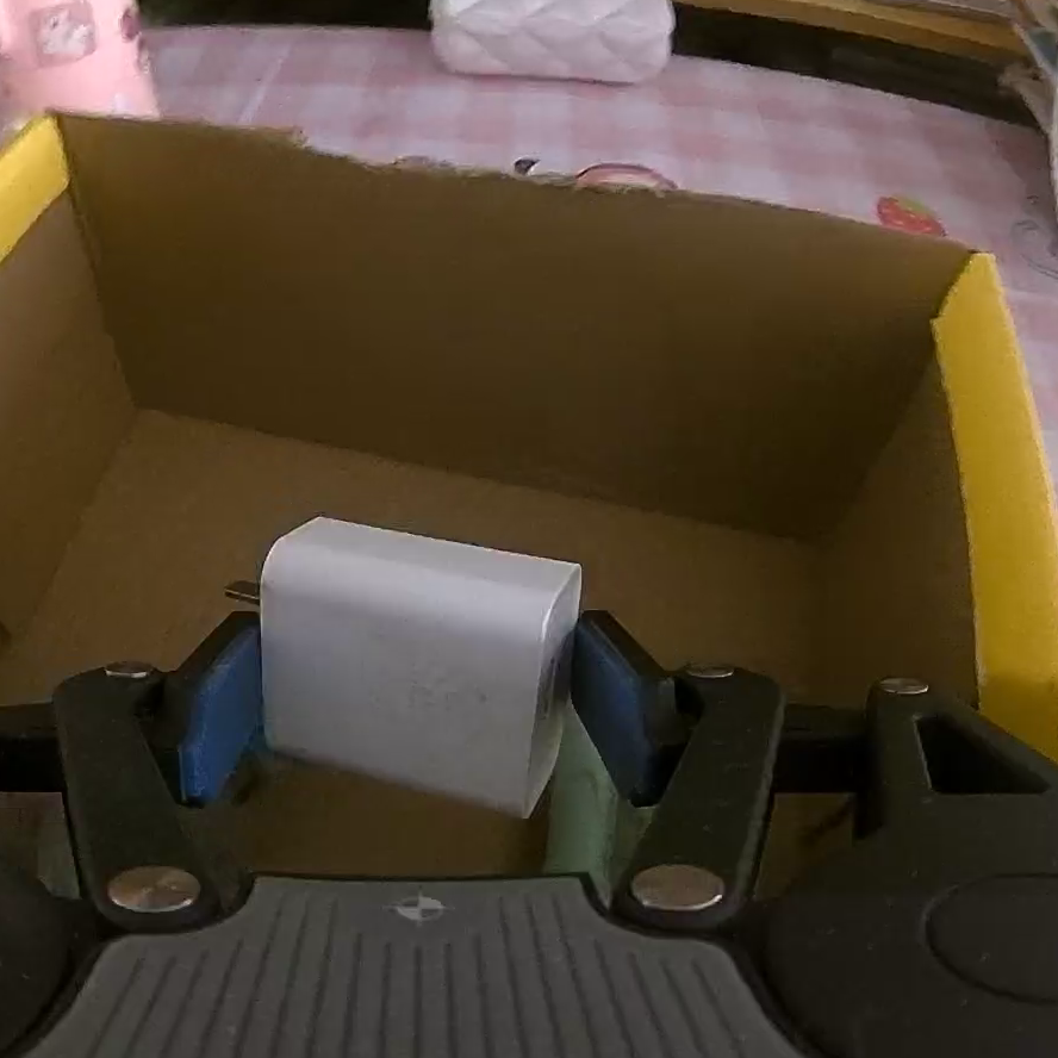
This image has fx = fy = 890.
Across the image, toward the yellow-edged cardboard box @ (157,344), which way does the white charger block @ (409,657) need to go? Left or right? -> left
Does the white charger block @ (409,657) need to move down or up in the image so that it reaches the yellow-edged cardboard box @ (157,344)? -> up
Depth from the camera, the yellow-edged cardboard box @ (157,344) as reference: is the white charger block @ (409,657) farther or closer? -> closer
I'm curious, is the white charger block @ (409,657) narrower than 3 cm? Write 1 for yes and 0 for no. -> 0
